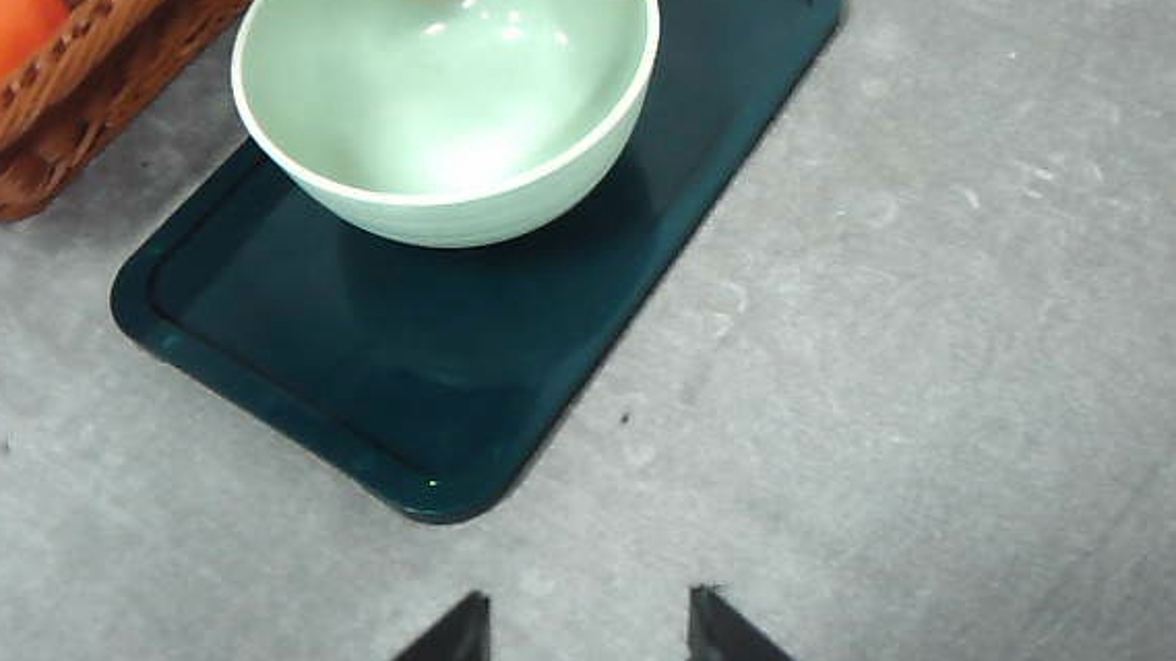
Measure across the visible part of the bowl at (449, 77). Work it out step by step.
Physical span ≈ 12.4 cm
Edge pixels: (246, 128), (657, 45)
Apparent span = √((657 - 246)² + (128 - 45)²) = 419 px
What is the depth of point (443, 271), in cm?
32.6
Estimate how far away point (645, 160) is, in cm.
34.0
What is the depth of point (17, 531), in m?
0.297
